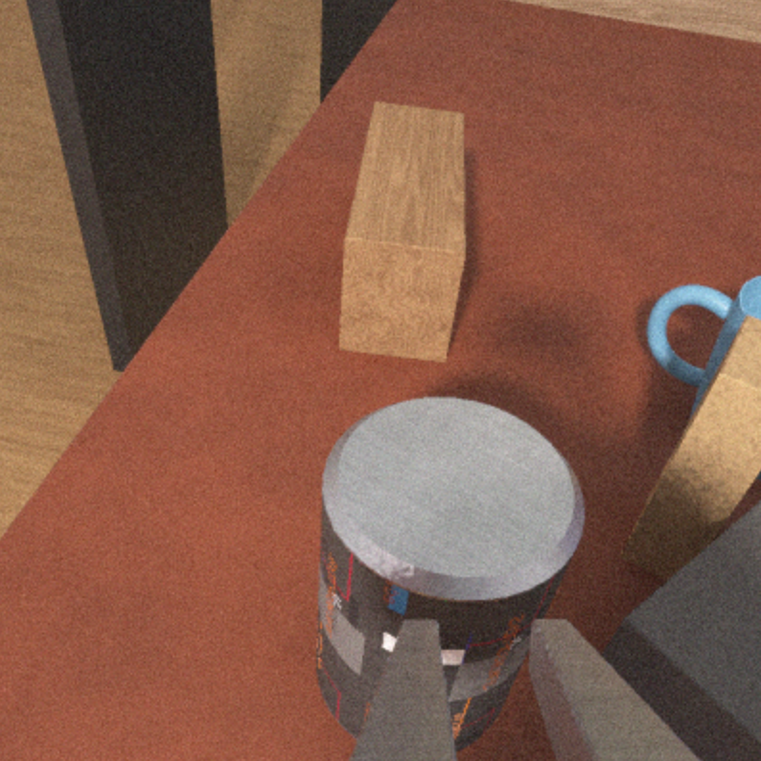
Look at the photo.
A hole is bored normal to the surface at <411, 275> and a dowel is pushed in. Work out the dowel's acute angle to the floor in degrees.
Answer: 0°
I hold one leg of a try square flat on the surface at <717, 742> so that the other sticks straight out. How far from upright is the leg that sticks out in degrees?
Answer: 90°
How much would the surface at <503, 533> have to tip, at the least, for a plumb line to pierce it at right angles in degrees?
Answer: 0°
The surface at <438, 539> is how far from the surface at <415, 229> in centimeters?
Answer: 23.1 centimetres
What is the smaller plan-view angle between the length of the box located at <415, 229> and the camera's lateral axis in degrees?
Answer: 86°
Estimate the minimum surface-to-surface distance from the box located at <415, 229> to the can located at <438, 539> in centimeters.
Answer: 15.1 centimetres
